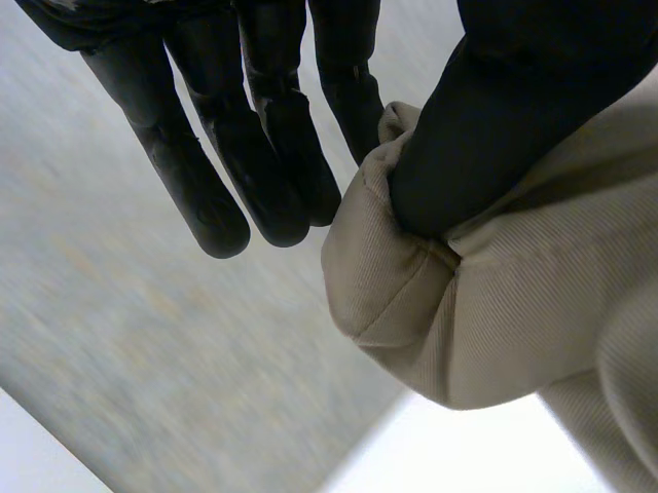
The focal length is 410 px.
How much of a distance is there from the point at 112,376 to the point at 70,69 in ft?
1.788

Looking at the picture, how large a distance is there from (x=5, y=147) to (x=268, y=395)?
62.5cm

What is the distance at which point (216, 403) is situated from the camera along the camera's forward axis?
708mm

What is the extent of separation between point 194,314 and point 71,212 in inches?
10.80

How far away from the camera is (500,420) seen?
521mm

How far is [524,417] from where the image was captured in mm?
493

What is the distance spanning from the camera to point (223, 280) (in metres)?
0.726

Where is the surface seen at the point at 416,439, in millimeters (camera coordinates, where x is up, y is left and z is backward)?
(-297, -136, -630)

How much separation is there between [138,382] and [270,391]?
0.746 ft

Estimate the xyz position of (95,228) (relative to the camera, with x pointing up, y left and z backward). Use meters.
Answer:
(0.037, 0.406, -0.693)

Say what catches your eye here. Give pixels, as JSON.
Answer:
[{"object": "shorts", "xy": [494, 309]}]

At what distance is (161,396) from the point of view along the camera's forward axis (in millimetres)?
693

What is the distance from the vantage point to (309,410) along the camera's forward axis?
0.737 m

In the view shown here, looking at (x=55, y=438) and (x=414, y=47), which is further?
(x=414, y=47)

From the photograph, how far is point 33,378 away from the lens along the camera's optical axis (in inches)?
25.93

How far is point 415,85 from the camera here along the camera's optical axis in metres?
0.825

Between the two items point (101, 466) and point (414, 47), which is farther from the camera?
point (414, 47)
